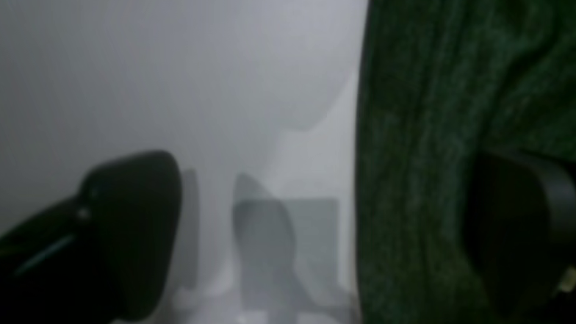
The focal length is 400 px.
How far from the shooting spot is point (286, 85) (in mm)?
121

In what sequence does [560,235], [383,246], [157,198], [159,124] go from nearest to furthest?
[560,235]
[157,198]
[383,246]
[159,124]

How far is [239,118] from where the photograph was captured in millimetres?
129

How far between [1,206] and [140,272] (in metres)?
0.138

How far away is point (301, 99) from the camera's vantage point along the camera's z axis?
119 mm

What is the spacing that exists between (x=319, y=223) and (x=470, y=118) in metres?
0.053

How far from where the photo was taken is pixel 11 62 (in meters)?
0.167

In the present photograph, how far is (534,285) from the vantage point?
0.063 meters

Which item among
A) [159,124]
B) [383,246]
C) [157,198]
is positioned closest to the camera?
[157,198]

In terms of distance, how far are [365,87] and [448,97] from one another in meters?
0.023

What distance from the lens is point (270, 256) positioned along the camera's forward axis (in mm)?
131

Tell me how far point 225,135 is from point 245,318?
6.4 centimetres

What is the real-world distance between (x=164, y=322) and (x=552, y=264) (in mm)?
139

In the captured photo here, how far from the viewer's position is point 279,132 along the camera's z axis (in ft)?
0.406

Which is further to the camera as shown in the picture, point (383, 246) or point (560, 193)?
point (383, 246)

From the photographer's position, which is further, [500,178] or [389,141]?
[389,141]

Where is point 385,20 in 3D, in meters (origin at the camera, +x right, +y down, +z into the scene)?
(0.025, -0.036, 0.102)

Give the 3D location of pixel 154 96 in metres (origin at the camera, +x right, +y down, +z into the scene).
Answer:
(-0.044, -0.021, 0.141)

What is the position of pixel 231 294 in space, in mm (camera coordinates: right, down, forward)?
(-19, 47, 140)

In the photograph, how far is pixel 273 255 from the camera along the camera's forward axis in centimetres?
13.0

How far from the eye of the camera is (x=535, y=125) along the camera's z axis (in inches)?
3.66

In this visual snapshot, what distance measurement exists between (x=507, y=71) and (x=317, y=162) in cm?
5.6

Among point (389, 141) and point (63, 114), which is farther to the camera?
point (63, 114)
